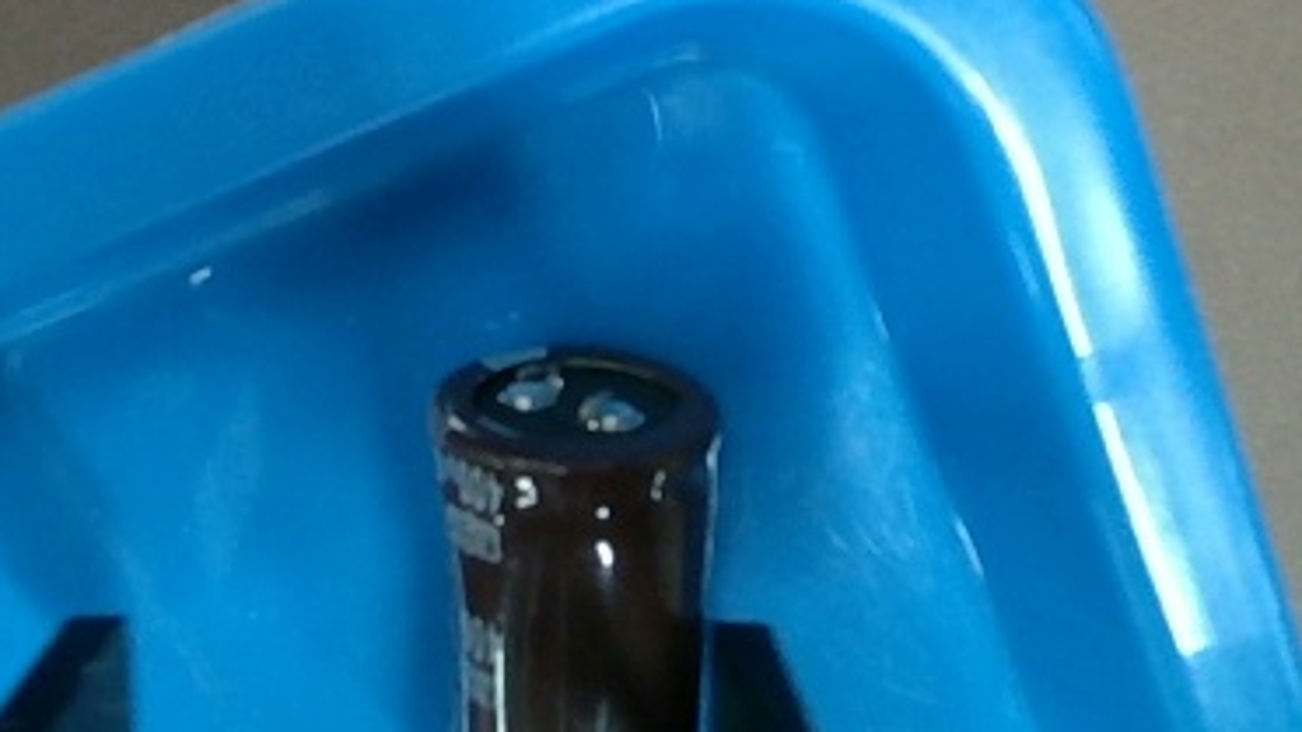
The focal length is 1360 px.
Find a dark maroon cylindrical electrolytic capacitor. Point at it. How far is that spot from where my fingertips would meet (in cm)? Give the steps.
Where the fingertips would meet: pixel (416, 728), depth ≈ 16.4 cm
Dark maroon cylindrical electrolytic capacitor: pixel (572, 453), depth ≈ 13.0 cm
Forward = object depth - fingertip depth = 13.0 - 16.4 = -3.4 cm
Right of the fingertips ≈ 1.7 cm
Down from the fingertips ≈ -3.9 cm
Distance = √(forward² + right² + down²) = √((-3.4)² + 1.7² + (-3.9)²) = 5.4 cm
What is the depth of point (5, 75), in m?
0.15
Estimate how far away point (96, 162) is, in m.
0.12
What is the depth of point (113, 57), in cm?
15.0
